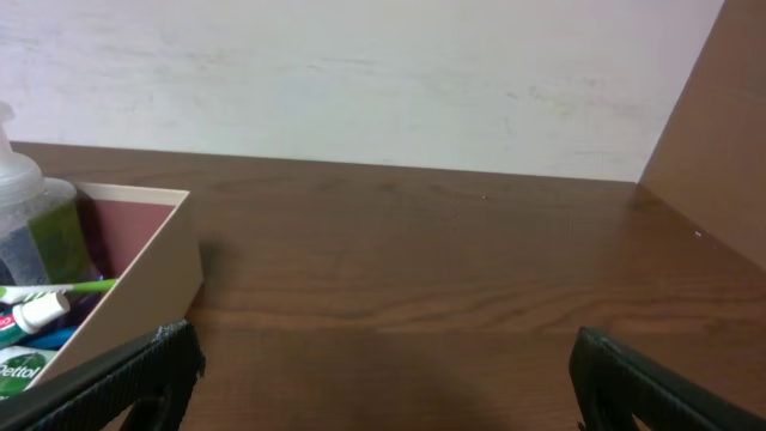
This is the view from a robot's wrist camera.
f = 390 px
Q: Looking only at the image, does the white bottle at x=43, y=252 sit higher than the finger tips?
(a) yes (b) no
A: a
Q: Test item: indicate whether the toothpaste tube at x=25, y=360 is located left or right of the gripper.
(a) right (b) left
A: b
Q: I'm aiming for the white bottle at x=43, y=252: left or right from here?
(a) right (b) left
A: b
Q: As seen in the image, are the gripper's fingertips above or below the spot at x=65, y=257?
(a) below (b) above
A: a
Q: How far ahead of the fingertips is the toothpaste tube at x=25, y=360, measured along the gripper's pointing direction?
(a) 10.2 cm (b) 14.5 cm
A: a
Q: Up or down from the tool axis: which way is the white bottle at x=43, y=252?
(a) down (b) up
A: a
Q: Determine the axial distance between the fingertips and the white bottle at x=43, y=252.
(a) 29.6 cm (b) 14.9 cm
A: b
